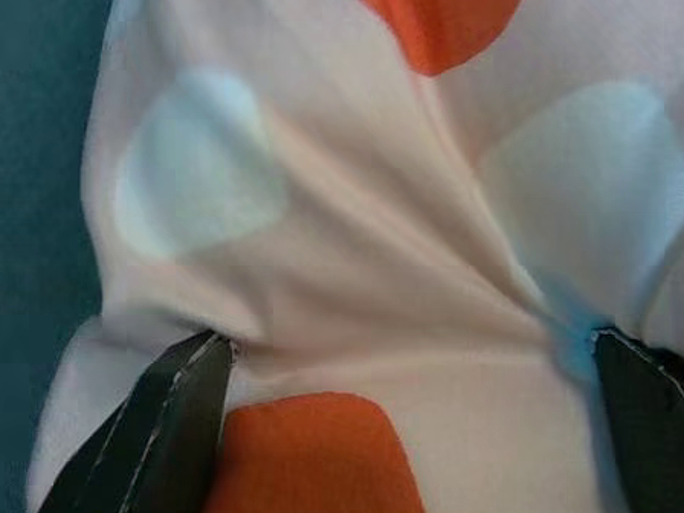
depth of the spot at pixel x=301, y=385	111 millimeters
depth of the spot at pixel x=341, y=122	94 millimeters
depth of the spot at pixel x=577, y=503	98 millimeters
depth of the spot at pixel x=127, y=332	111 millimeters
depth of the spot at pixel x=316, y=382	110 millimeters
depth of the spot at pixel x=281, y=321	107 millimeters
